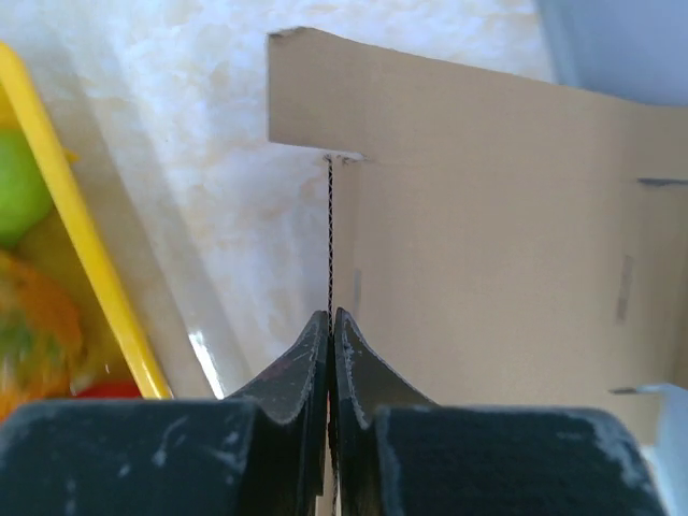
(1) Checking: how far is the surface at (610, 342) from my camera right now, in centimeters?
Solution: Maybe 31.5 centimeters.
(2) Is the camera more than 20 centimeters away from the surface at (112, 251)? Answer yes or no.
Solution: yes
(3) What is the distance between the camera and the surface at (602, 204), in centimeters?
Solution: Close to 29.6 centimeters.
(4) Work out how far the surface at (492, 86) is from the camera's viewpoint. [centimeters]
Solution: Looks like 26.0 centimeters.
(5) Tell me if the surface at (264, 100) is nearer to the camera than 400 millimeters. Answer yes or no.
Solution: yes
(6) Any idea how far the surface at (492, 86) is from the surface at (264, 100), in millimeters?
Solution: It comes to 159 millimeters.
